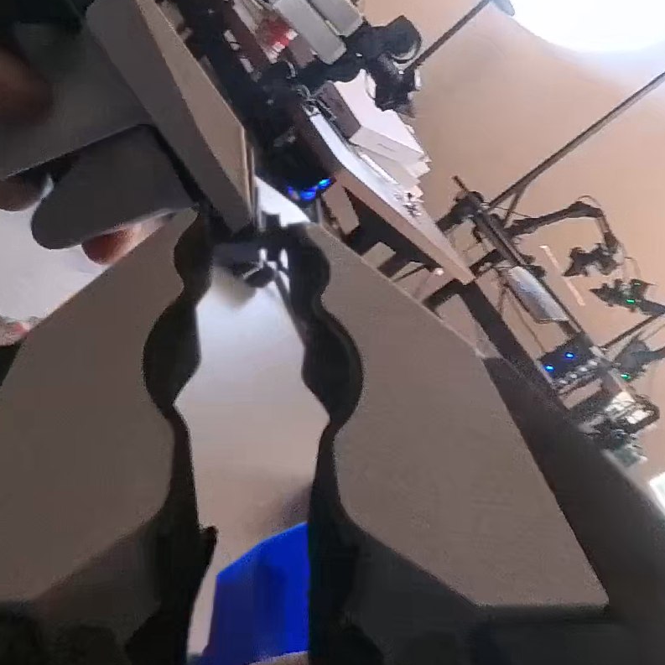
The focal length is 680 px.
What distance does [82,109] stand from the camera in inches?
5.92

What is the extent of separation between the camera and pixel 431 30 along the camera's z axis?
4920 millimetres

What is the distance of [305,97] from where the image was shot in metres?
1.369

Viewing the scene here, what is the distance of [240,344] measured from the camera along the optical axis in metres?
0.462

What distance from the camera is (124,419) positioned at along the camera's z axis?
82 mm

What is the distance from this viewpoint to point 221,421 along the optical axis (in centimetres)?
38.1

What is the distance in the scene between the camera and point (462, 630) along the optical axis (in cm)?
6.8
